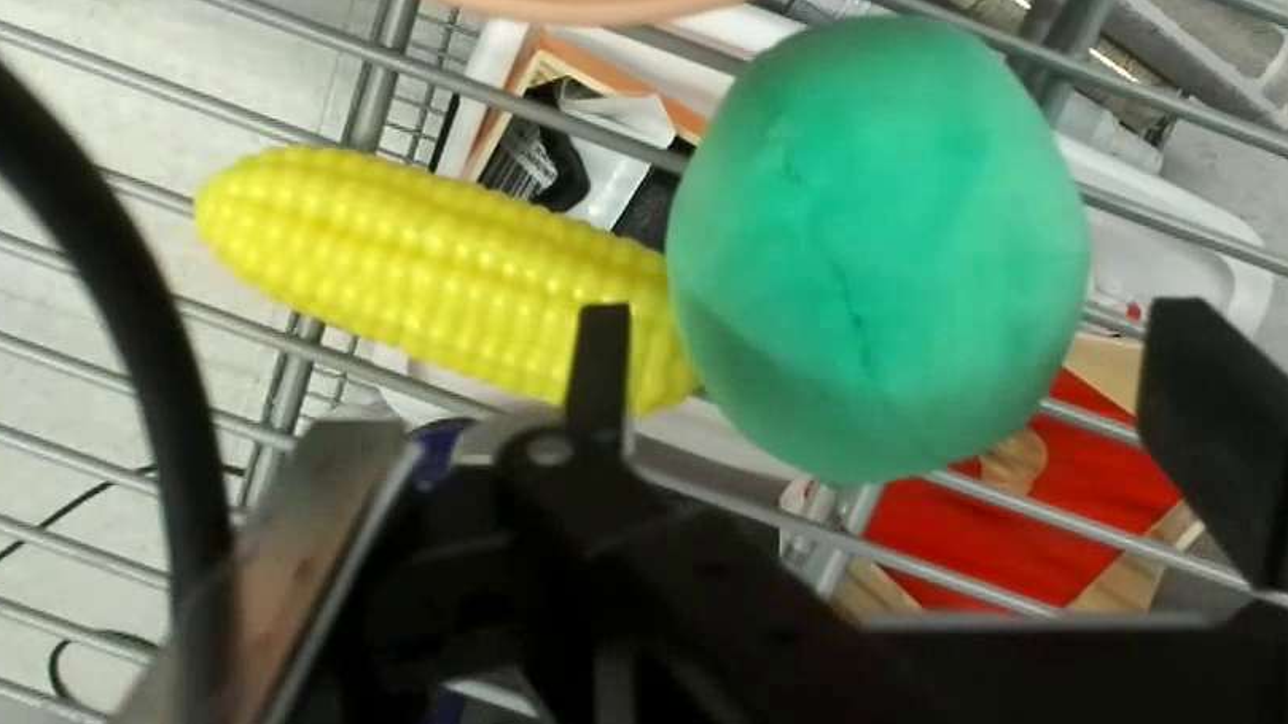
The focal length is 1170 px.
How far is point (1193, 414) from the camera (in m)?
0.14
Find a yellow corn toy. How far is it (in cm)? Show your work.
Location: (438, 271)
Edge pixels: (422, 361), (483, 189)
Apparent span = sqrt((483 - 422)**2 + (361 - 189)**2) = 182 px
Real span ~ 3.3 cm
Distance = focal length * real span / apparent span = 1170 * 3.3 / 182 = 21.2 cm
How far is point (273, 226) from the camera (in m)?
0.20
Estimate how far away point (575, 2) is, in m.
0.17
